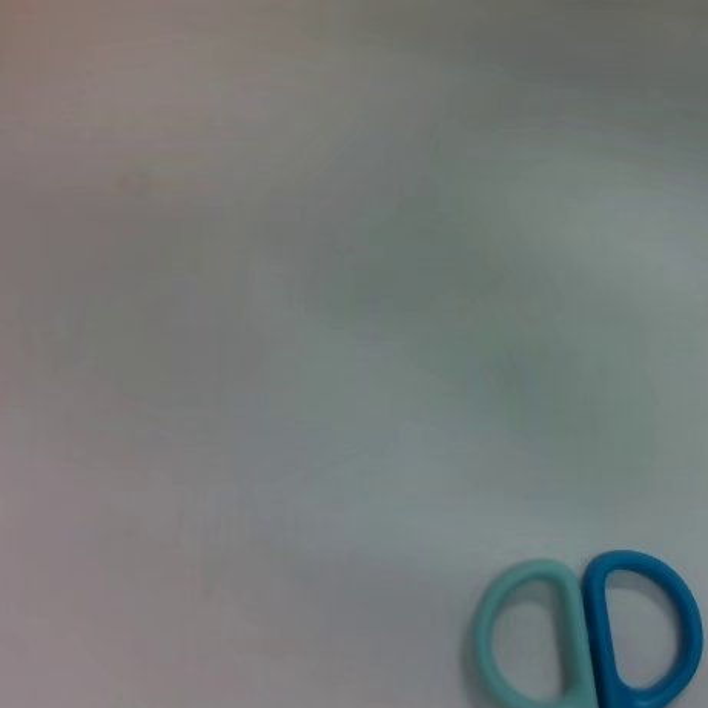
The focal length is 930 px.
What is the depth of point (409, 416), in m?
0.228
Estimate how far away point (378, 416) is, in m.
0.228
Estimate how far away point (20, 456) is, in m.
0.218
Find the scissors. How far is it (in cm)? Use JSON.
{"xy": [598, 705], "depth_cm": 20.8}
